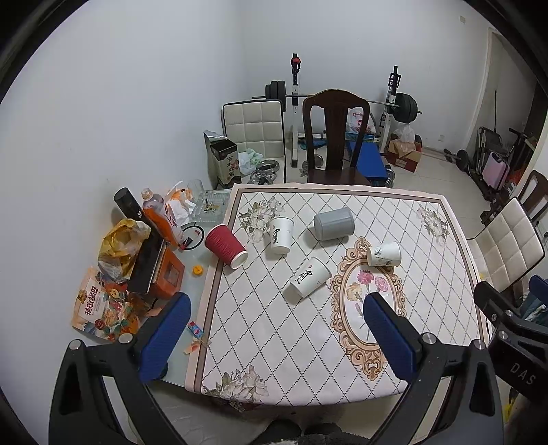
(1) Tap the red cup located at <226, 245> on its side farthest from the grey cup located at <334, 225>. Does it scoot left or right as the camera sees it?
(A) left
(B) right
Solution: (B)
(2) Mirror this picture across its horizontal midline: is the orange box located at <164, 277> now right or left of centre?
(A) left
(B) right
Solution: (A)
(3) Would it be false to say the grey cup located at <334, 225> is to the left of the red cup located at <226, 245> from the camera's view?
(A) no
(B) yes
Solution: (B)
